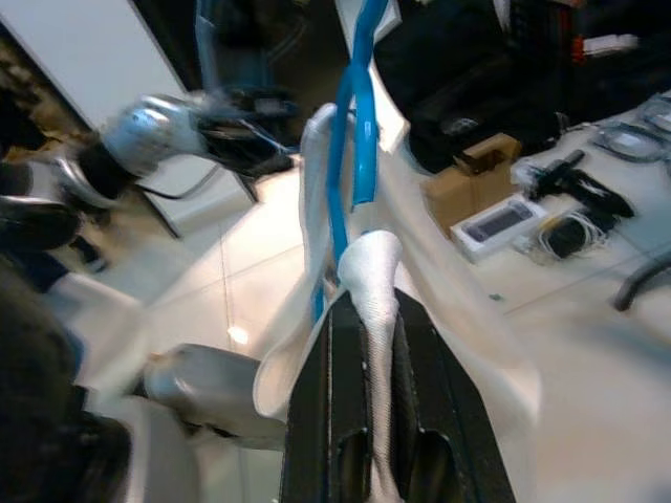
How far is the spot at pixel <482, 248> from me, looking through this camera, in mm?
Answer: 1110 millimeters
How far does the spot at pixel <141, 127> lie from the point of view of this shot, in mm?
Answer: 352 millimeters
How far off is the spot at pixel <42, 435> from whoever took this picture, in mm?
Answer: 242 millimeters
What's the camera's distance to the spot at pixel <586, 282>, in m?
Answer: 0.994 meters
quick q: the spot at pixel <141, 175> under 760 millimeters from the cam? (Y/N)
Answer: Y
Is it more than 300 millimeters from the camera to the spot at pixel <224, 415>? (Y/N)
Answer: Y
